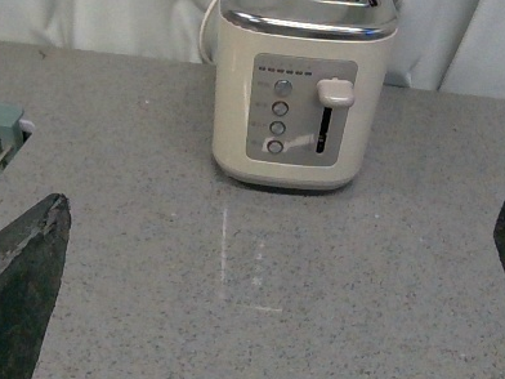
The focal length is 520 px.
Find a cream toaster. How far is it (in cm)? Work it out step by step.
Location: (305, 27)
Opposite edges: (214, 56), (384, 72)
Size in pixels = √((384 − 214)² + (72 − 56)²) = 171 px
True size ≈ 14.4 cm
Distance from the camera = focal length × true size ÷ size in pixels = 520 × 14.4 ÷ 171 = 43.8 cm
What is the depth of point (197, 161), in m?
0.532
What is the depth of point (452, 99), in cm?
67.2
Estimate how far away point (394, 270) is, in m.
0.430
